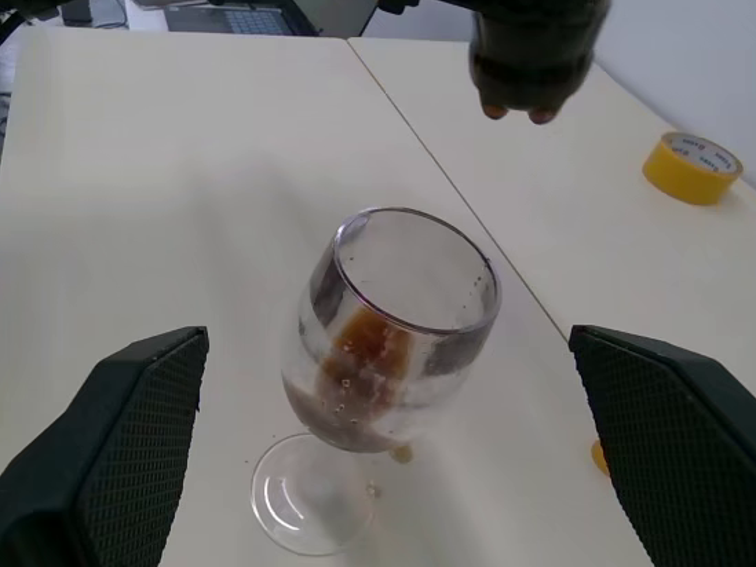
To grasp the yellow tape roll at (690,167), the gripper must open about 8 cm.
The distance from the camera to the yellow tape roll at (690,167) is 54 cm.
